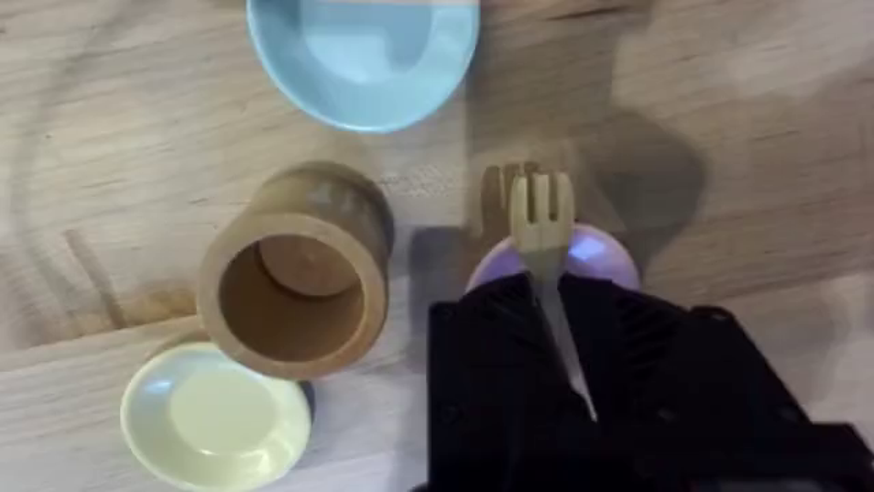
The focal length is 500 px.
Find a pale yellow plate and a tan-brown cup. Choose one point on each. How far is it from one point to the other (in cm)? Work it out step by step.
Pale yellow plate: at (216, 418), depth ≈ 22.6 cm
Tan-brown cup: at (292, 278), depth ≈ 20.0 cm
Difference across the image ≈ 7.7 cm
Depth difference = 22.6 − 20.0 = 2.6 cm
Straight-line distance = √(difference across the image² + depth difference²) = √(7.7² + 2.6²) = 8.1 cm
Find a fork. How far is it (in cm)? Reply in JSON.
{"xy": [544, 235], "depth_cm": 21.0}
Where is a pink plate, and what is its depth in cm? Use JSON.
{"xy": [598, 256], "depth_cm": 21.1}
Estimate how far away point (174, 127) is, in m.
0.19
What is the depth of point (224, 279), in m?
0.15
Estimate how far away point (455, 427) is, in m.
0.12
